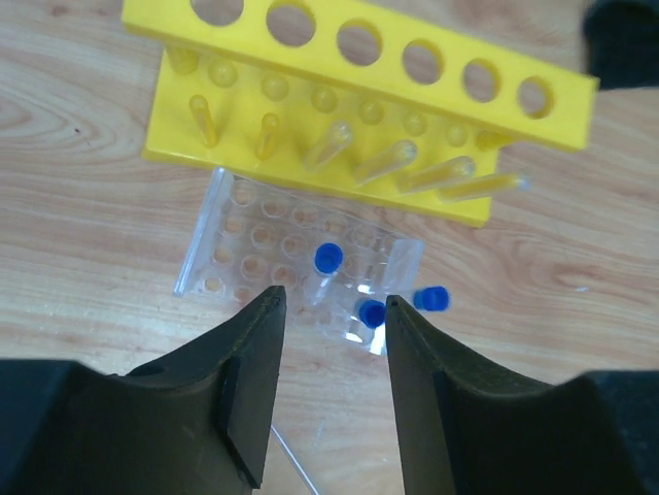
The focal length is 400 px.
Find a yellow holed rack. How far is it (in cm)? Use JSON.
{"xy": [299, 118], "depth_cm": 25.2}
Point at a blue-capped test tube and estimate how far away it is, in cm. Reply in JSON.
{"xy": [327, 258], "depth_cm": 19.0}
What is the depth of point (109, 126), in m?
0.240
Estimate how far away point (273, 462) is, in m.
0.266
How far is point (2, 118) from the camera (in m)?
0.227
